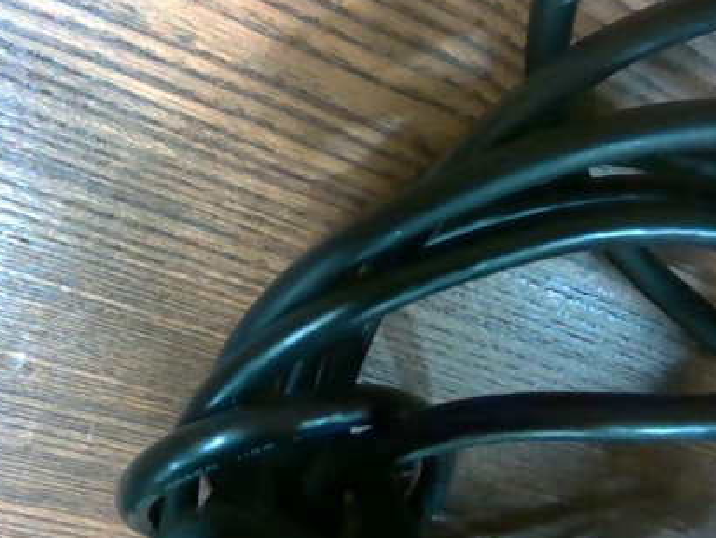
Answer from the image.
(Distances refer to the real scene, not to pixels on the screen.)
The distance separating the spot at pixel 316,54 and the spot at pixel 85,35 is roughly 3.0cm.
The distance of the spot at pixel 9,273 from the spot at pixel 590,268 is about 9.4cm.
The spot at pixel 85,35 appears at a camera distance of 7.0cm.
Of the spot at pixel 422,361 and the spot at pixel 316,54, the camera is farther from the spot at pixel 422,361.
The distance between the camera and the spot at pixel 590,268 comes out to 10.0cm.
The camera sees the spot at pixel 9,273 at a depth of 8.1cm.
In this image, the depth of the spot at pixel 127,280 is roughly 8.5cm.
